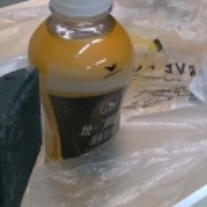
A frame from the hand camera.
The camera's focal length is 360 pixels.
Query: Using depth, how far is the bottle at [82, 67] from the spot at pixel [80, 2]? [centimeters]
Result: 3.2cm
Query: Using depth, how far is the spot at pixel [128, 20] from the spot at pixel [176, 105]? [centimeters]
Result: 9.0cm
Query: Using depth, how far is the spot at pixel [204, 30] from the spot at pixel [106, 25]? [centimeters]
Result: 17.3cm
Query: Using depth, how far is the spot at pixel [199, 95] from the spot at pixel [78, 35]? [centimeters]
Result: 18.4cm
